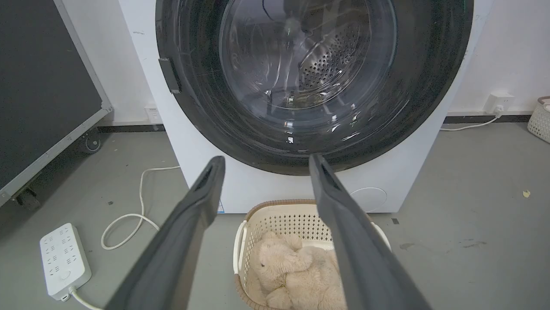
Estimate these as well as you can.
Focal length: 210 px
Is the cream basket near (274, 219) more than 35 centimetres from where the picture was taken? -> Yes
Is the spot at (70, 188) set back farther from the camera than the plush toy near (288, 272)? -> Yes
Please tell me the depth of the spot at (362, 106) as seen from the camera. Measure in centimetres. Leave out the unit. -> 42.7
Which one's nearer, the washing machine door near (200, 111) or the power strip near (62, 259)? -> washing machine door
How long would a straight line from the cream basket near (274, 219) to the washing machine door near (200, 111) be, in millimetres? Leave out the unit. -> 323
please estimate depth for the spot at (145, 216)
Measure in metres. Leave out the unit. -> 0.703
